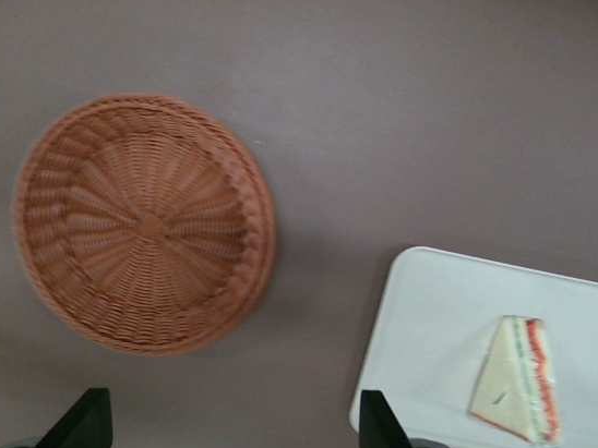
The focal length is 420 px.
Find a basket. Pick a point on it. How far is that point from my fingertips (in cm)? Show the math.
Where the fingertips would meet: at (238, 394), depth ~ 16.3 cm
Basket: at (144, 220), depth ~ 50.3 cm
Ahead = object depth - fingertip depth = 50.3 - 16.3 = 34.0 cm
Right of the fingertips ~ -13.7 cm
Down from the fingertips ~ -9.7 cm
Distance = sqrt(ahead**2 + right**2 + down**2) = sqrt(34.0**2 + (-13.7)**2 + (-9.7)**2) = 37.9 cm
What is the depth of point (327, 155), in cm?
49.3
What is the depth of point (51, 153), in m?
0.46
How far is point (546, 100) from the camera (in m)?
0.47
